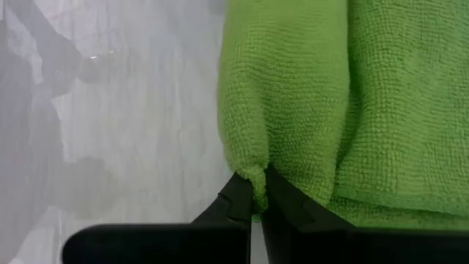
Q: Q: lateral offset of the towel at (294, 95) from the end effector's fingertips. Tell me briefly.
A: That's 15 millimeters right.
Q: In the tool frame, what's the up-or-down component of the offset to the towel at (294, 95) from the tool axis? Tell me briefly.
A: About 35 millimeters up.
